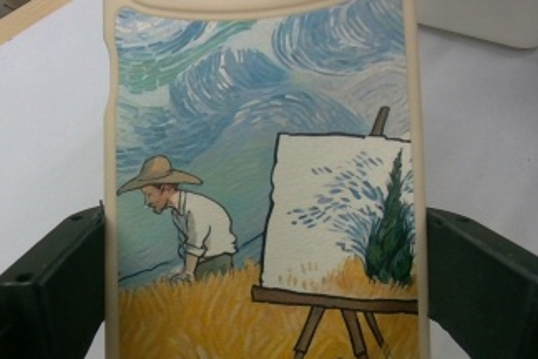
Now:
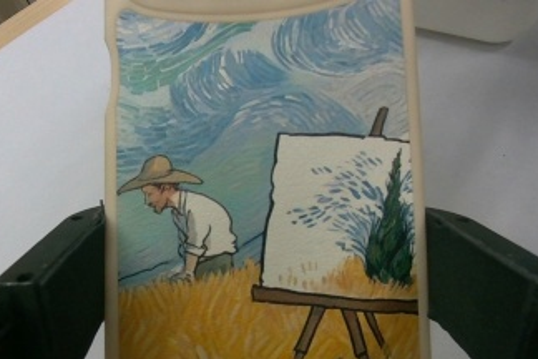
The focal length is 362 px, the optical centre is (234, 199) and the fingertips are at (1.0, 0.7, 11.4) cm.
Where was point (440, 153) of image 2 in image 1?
[451, 156]
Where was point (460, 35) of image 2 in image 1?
[486, 39]
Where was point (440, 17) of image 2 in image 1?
[466, 19]
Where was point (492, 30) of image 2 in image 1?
[518, 35]
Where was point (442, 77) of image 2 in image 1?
[466, 80]
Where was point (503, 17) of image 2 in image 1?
[530, 21]
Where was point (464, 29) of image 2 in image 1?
[490, 33]
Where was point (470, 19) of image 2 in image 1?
[498, 23]
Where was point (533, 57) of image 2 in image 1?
out of view
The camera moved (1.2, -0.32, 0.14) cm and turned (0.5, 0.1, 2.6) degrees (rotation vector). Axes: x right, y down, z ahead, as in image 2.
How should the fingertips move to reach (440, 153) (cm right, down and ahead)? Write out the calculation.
Match in image 1: (451, 156)
Lens distortion: small
Corrected for the turn = (451, 156) rotated by (-0.5, -0.1, -2.6) degrees = (448, 149)
Disparity in x = 448 - 440 = 8 px, too small to triangulate
Depth by eye: about 20.3 cm
Right of the camera = (x - centre x) * depth / focal length = (440 - 234) * 20.3 / 362 = 11.6 cm
Down from the camera = (y - centre y) * depth / focal length = (153 - 199) * 20.3 / 362 = -2.6 cm
Offset = (right, down, depth) - fingertips = (11.6, -2.6, 20.3) - (1.0, 0.7, 11.4) = (10.6, -3.3, 8.9) cm
Between the fingers? no
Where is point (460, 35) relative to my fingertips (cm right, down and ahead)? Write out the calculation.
Match in image 1: (486, 39)
Lens distortion: small
Corrected for the turn = (486, 39) rotated by (-0.5, -0.1, -2.6) degrees = (477, 32)
Disparity in x = 477 - 460 = 17 px
Pixels from centre = 477 - 234 = 243 px
Depth = (focal length * move right - pixels from centre * move ahead) / disparity = (362 * 1.2 - 243 * 0.14) / 17 = (434.4 - 34.02) / 17 = 400.38 / 17 = 23.6 cm
Right of the camera: about 15.0 cm
Down from the camera: about -10.8 cm
Offset = (right, down, depth) - fingertips = (15.0, -10.8, 23.6) - (1.0, 0.7, 11.4) = (14.0, -11.5, 12.2) cm
Between the fingers? no
